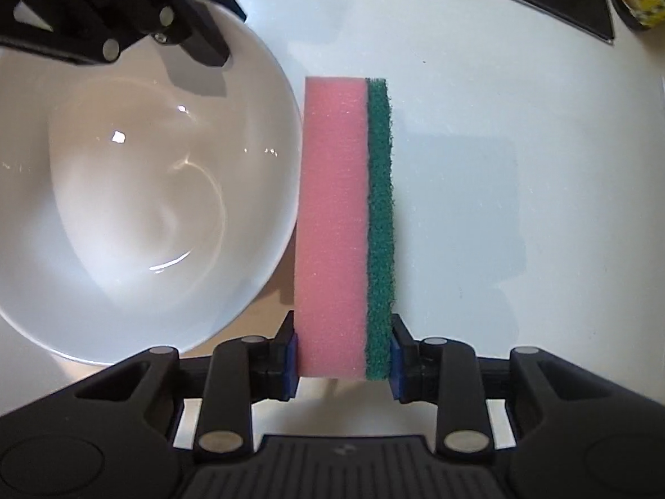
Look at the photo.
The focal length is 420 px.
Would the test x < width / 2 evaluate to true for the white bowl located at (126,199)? Yes
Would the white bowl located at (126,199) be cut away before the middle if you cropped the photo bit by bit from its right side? No
